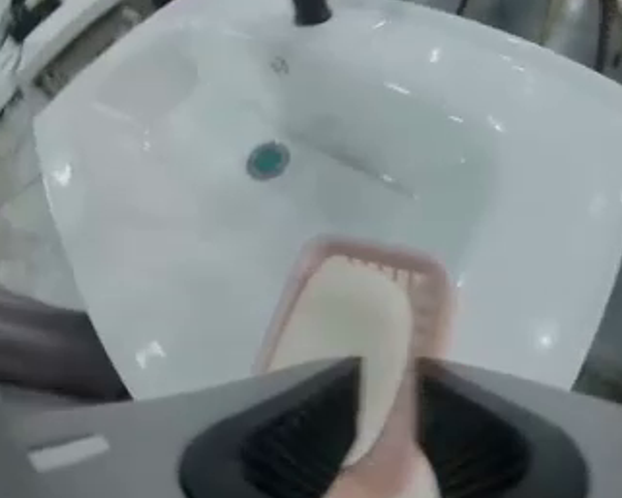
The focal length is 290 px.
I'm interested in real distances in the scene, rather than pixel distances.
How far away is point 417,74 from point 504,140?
3.85 inches

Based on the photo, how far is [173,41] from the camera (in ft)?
1.30

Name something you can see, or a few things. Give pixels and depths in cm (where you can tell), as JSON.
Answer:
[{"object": "pink ridged soap dish", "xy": [423, 283]}, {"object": "white sink", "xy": [520, 175], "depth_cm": 15.3}, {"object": "green drain", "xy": [266, 159], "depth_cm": 37.9}]

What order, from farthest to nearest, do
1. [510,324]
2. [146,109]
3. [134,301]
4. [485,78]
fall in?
1. [146,109]
2. [134,301]
3. [485,78]
4. [510,324]

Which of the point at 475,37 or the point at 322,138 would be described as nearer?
the point at 475,37

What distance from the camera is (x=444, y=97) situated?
0.19 metres

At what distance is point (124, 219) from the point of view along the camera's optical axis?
41.0 centimetres

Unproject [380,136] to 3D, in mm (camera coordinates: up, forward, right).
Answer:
(111, 270, 66)

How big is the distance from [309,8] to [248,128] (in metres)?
0.19

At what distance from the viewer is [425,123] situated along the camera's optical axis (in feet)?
0.71

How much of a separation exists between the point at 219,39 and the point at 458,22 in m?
0.30

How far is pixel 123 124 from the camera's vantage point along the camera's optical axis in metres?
0.44

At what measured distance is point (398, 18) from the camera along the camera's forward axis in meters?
0.23

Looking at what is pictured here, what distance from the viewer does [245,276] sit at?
0.33 metres

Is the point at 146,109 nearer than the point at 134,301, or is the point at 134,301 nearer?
the point at 134,301

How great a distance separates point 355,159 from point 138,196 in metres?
0.32

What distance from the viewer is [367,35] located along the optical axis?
242 mm

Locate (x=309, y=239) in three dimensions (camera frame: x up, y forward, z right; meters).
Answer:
(0.010, 0.324, -0.002)
